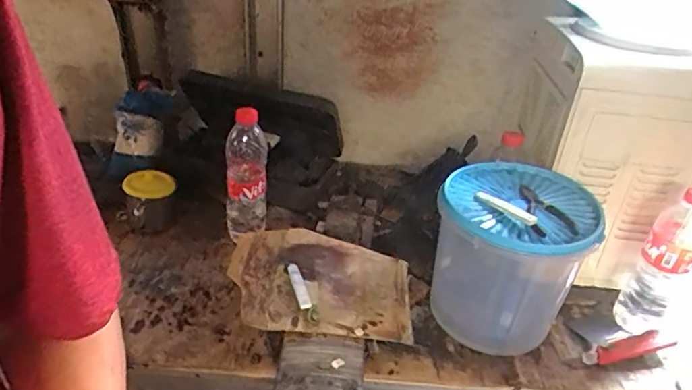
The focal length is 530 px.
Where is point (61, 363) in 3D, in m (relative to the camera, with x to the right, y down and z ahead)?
(-0.187, 0.111, 0.350)

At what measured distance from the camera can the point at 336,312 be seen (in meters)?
0.664

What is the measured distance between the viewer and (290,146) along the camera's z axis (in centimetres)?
97.2

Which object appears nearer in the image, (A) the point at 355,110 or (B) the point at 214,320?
(B) the point at 214,320

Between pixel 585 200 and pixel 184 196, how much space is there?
2.102 ft

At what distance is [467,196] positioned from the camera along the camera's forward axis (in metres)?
0.680

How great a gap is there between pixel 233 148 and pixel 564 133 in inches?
18.96

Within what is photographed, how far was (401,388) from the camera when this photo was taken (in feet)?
2.222

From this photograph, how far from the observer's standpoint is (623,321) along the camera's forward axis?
770mm

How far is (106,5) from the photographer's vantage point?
99.1 cm

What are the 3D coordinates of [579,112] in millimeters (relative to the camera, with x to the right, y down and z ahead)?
(306, -109, 698)

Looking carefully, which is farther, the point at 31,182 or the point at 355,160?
the point at 355,160

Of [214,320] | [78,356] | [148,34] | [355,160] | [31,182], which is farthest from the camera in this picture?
[355,160]

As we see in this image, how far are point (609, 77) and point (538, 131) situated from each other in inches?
8.87

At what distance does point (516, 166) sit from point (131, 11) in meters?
0.709

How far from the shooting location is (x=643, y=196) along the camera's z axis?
0.746m

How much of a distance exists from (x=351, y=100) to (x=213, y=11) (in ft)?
1.047

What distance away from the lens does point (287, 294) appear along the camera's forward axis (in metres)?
0.684

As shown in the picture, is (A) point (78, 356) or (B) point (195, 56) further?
(B) point (195, 56)

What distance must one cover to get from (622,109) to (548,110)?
14.9 cm

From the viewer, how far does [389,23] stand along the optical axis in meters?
0.969

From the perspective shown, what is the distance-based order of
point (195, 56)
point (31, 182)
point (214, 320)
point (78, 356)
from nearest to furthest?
point (31, 182) → point (78, 356) → point (214, 320) → point (195, 56)

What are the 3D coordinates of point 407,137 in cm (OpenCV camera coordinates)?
(13.1, -12.1, 113.1)
